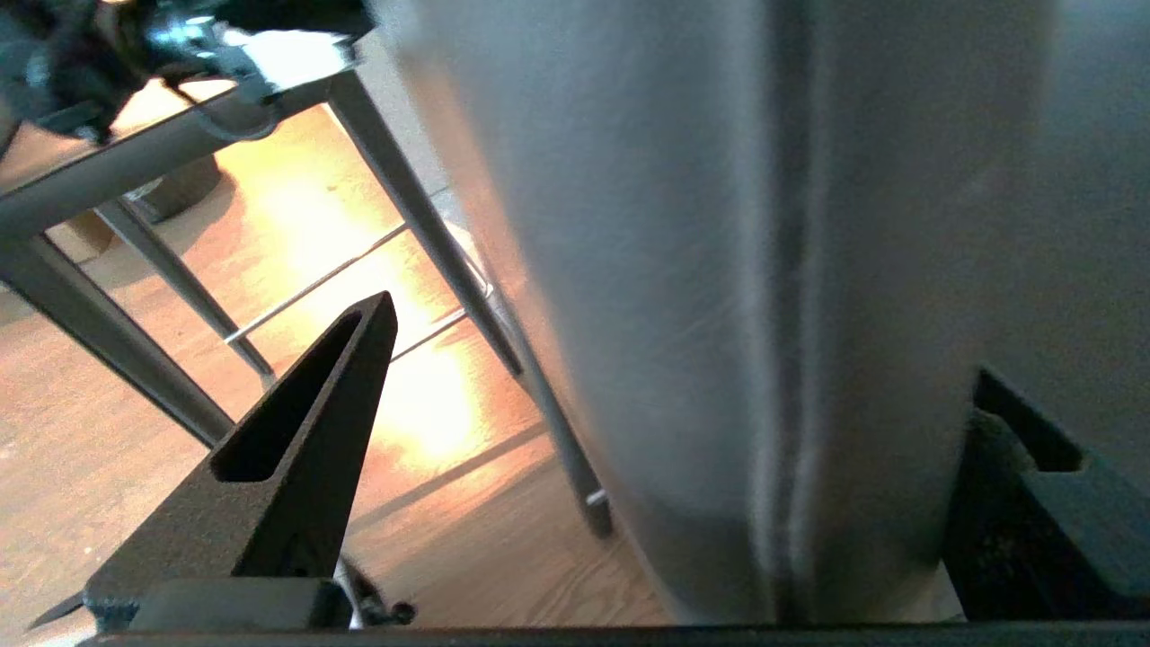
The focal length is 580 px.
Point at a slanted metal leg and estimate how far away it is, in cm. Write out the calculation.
Pixel: (41, 275)
Edges: (96, 356), (131, 319)
Apparent span = √((131 - 96)² + (356 - 319)²) = 51 px
Physical span ≈ 5.8 cm
Depth = focal length × physical span / apparent span = 580 × 5.8 / 51 = 66.0 cm
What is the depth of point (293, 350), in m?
1.254
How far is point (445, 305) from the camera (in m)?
1.162
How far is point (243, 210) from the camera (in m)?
1.695
